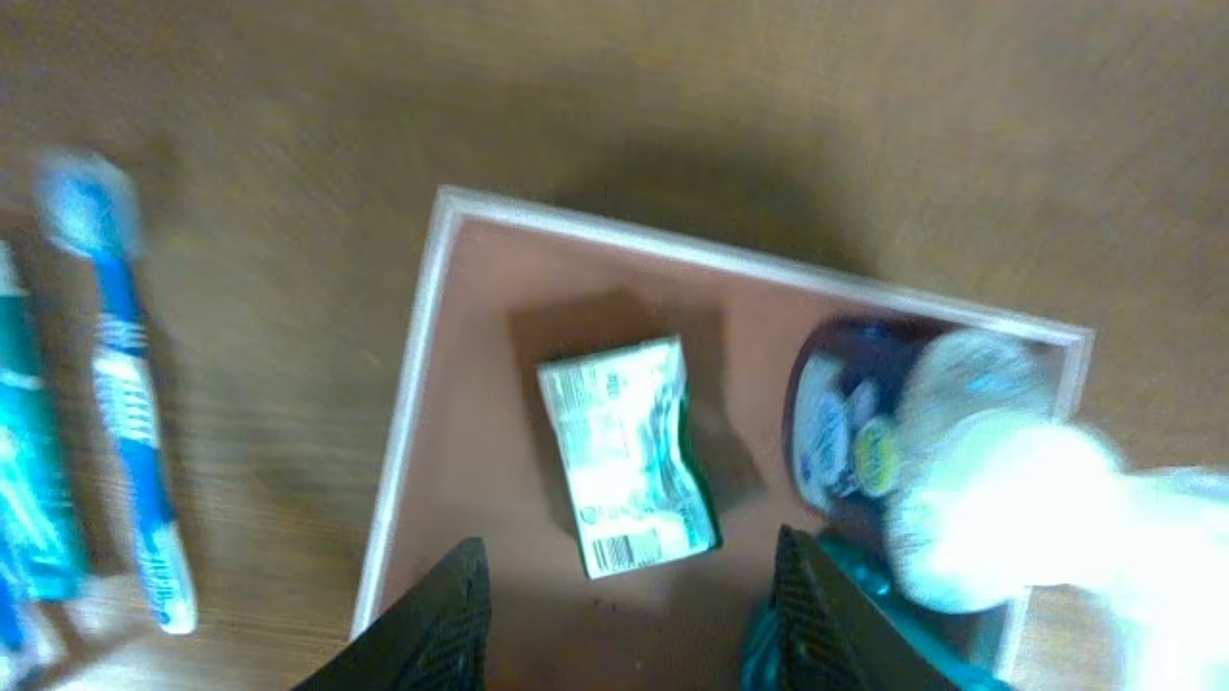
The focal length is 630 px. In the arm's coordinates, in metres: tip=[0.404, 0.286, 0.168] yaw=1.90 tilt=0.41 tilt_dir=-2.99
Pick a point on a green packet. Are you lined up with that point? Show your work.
Green packet: at (611, 392)
Spot straight below the gripper: (582, 428)
Gap right in the picture ≈ 0.011 m
Gap up in the picture ≈ 0.013 m
Picture right, in the arm's axes = (cos(yaw), sin(yaw)) = (cos(1.90), sin(1.90)) = (-0.323, 0.946)
Picture up, in the arm's axes = (-sin(yaw), cos(yaw)) = (-0.946, -0.323)
Move = gap right × picture right + gap up × picture up = 0.011 × (-0.323, 0.946) + 0.013 × (-0.946, -0.323) = (-0.016, 0.006) m
New position = tip + move = (0.404, 0.286) + (-0.016, 0.006) = (0.388, 0.292) m
Length of the move = √((-0.016)² + 0.006²) = 0.017 m
Lined up (within 0.02 m)? 0.017 < 0.02, so yes
